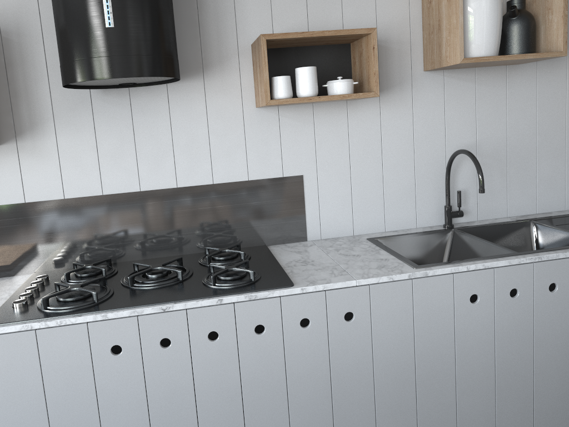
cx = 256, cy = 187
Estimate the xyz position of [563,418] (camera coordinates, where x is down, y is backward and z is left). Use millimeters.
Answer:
(867, -1837, -1153)

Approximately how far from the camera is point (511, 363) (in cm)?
177

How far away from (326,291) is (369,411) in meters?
0.47

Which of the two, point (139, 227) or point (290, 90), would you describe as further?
point (139, 227)

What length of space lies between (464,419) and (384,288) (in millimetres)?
599

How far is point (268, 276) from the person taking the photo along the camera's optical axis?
174 centimetres

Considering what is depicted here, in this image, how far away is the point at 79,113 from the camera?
1.98m

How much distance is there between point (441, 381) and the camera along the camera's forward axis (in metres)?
1.74

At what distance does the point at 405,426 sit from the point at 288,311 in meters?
0.62

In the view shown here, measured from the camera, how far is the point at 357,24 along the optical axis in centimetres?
211

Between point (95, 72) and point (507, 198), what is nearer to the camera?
point (95, 72)

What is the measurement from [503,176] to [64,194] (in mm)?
1964

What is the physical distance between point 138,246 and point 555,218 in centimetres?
188

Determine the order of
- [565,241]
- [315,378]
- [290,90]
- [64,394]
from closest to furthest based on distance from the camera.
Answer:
[64,394] → [315,378] → [290,90] → [565,241]

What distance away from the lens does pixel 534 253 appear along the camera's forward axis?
5.78ft

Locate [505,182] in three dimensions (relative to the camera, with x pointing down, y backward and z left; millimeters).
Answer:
(-24, -2307, -1173)

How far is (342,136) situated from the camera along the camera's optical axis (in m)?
2.16

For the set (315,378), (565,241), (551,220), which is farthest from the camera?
(551,220)

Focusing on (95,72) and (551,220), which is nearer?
(95,72)

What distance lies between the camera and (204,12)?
6.57 feet

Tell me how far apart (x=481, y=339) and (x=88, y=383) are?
1.34m

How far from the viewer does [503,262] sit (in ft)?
5.63

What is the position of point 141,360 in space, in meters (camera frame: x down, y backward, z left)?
(0.55, -1.56, 0.36)
